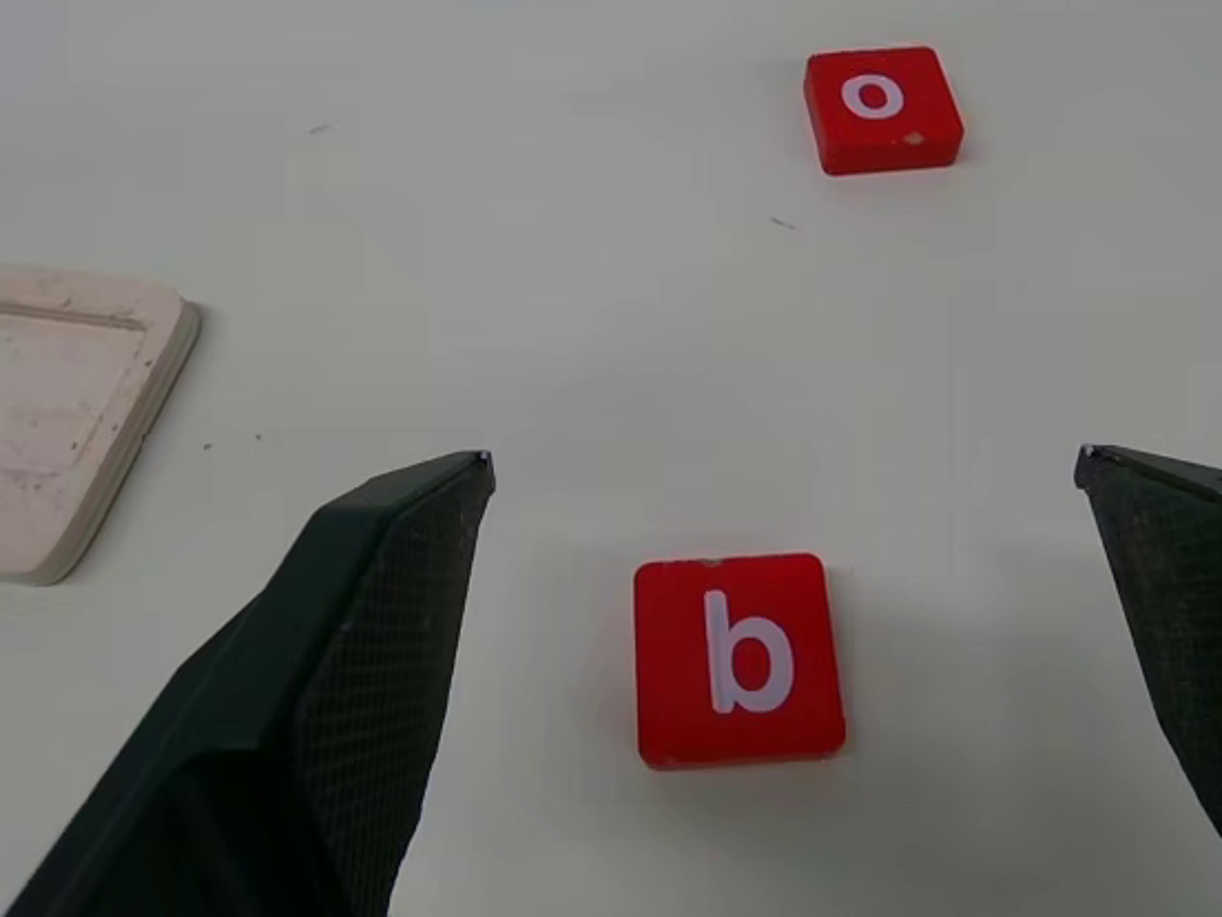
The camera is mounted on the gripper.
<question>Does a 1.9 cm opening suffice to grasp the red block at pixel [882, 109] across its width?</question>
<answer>no</answer>
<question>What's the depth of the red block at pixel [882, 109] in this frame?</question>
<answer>I'd say 7.5 in.</answer>
